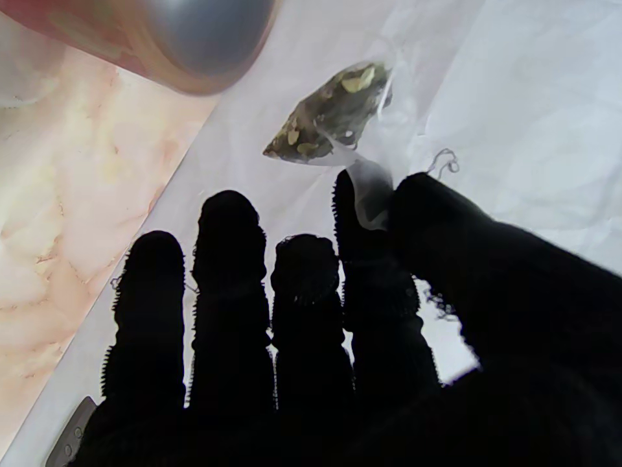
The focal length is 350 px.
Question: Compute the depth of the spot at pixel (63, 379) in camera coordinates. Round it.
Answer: 36 centimetres

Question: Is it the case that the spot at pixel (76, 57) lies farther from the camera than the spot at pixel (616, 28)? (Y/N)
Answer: N

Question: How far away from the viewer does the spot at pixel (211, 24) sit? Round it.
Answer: 14 centimetres

